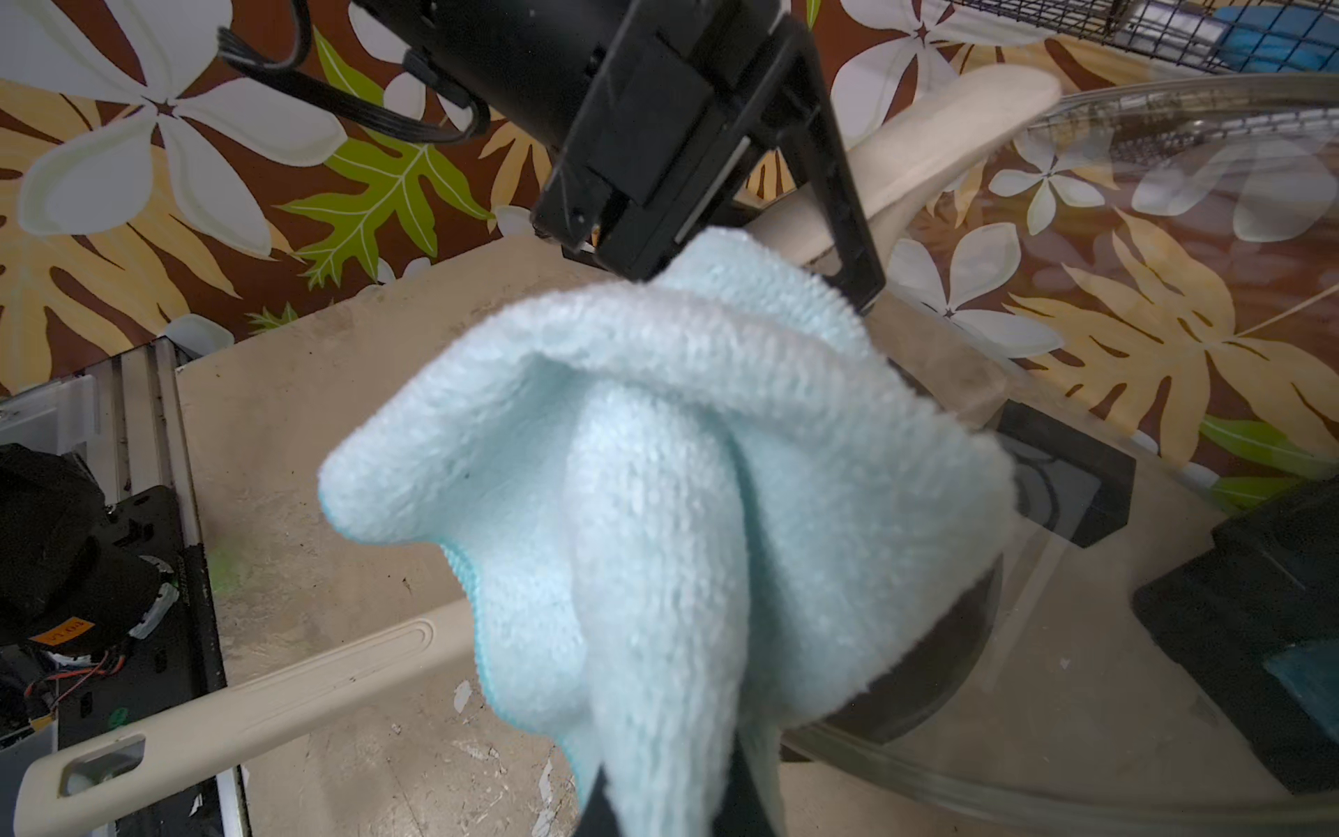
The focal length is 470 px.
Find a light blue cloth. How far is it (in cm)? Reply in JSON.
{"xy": [653, 469], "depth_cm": 6.4}
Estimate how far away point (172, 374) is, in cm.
48.7
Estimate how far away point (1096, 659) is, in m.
0.34
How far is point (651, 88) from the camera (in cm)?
9.5
